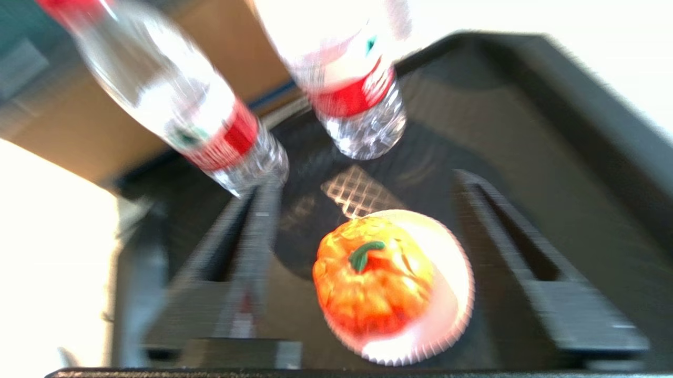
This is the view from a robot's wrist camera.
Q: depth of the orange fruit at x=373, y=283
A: Around 7.6 inches
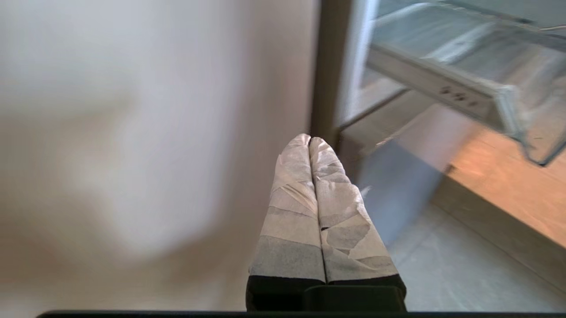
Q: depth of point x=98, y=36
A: Around 8.0 inches
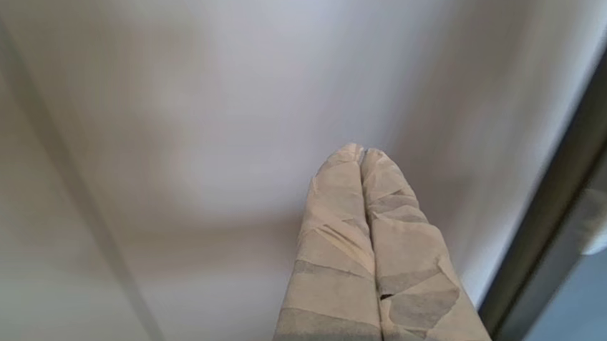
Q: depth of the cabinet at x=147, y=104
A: Around 15.3 inches
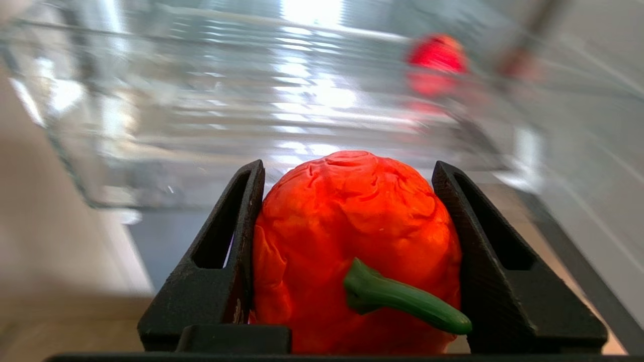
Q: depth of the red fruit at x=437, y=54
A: Around 18.0 inches
